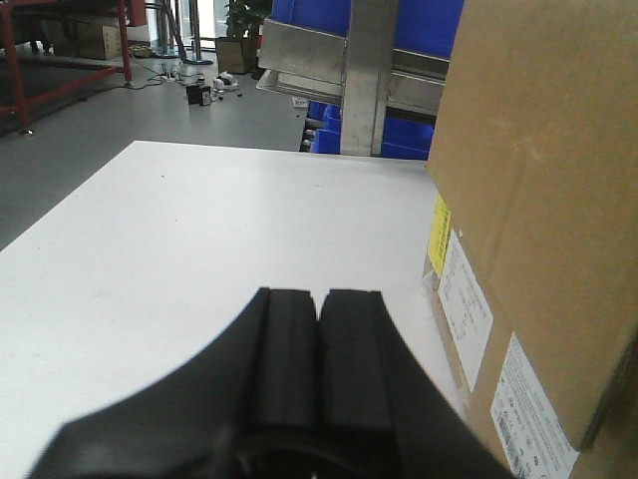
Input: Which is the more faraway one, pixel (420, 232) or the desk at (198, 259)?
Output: pixel (420, 232)
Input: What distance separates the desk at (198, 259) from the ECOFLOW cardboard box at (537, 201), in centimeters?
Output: 33.4 centimeters
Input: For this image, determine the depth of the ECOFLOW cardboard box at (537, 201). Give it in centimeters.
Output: 20.1 centimeters
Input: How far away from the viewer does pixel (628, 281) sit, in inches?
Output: 5.6 inches
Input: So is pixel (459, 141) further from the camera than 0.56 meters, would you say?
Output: nope
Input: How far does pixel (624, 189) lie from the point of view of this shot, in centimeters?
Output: 14.7 centimeters
